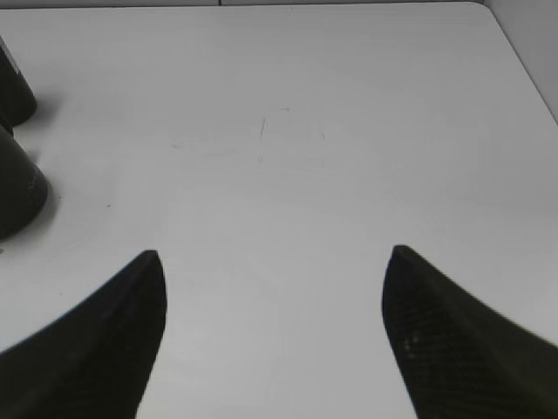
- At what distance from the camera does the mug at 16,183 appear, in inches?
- 14.1 inches
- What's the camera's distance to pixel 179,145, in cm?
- 45.3 centimetres
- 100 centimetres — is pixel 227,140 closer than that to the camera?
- yes
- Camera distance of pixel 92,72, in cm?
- 53.4 centimetres
